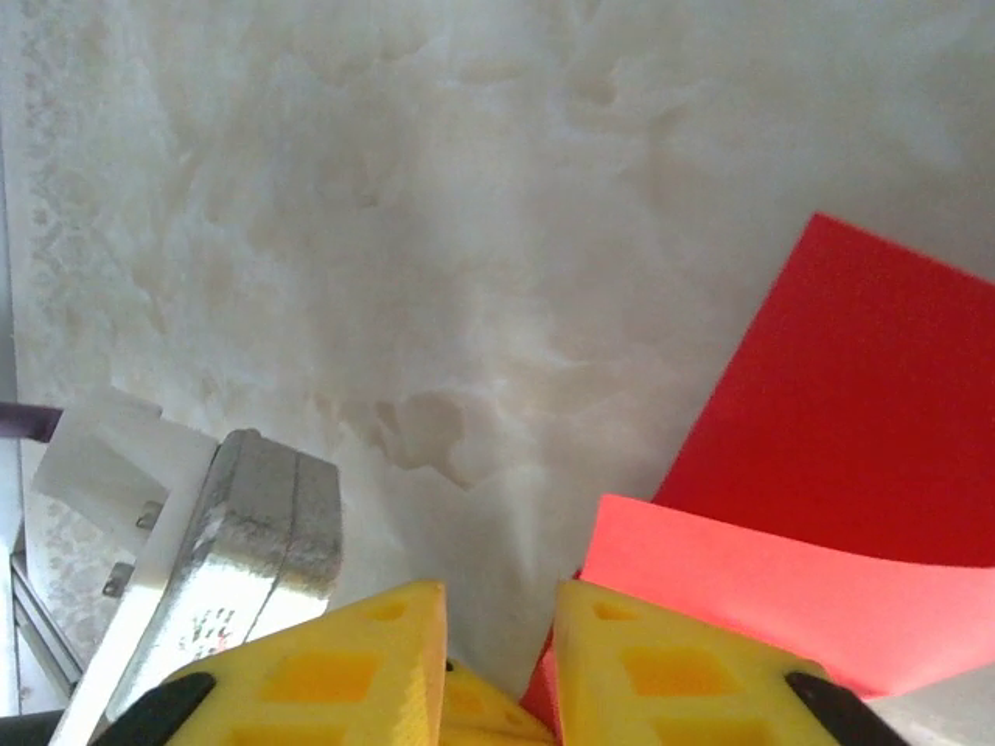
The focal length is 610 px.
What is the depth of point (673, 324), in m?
0.135
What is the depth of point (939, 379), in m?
0.096
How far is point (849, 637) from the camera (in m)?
0.103
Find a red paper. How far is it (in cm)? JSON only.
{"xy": [844, 431], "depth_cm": 10.5}
